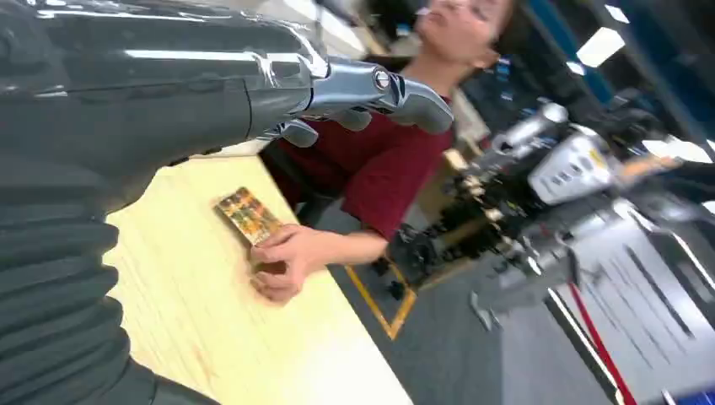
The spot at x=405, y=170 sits 2 ft from the camera.
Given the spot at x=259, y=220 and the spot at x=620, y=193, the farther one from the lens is the spot at x=620, y=193.
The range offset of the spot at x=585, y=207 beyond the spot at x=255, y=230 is 4 ft.
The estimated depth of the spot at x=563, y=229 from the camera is 5 ft.
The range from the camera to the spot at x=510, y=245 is 6 ft.
